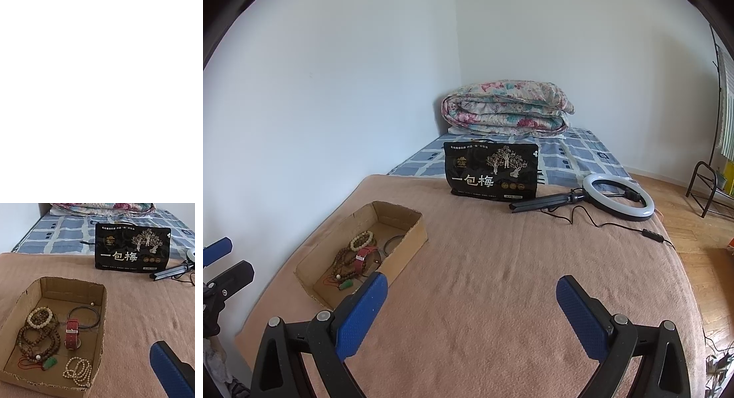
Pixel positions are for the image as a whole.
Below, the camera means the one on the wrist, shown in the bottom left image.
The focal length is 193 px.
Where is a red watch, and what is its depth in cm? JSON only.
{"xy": [72, 334], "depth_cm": 32.6}
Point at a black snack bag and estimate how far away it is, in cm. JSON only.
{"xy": [132, 250], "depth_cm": 55.2}
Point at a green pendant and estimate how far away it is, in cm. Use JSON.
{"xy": [50, 362], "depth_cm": 32.6}
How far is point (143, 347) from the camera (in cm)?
35.7
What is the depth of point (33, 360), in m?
0.324
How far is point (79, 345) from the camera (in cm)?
36.3
